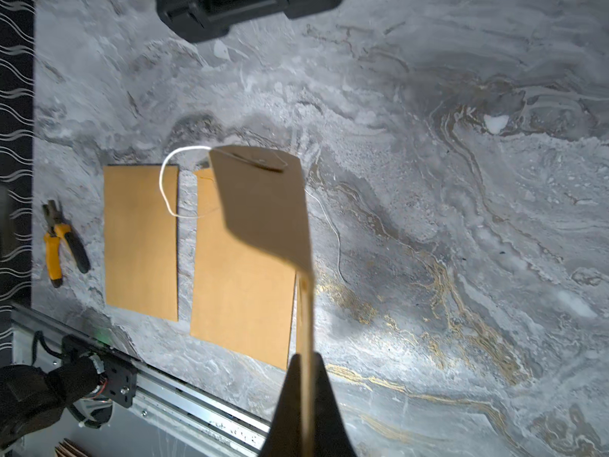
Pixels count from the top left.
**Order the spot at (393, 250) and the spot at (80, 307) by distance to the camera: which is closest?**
spot at (393, 250)

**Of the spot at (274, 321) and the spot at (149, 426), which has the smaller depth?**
spot at (274, 321)

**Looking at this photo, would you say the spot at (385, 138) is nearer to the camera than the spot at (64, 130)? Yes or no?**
Yes

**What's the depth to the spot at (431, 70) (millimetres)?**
275

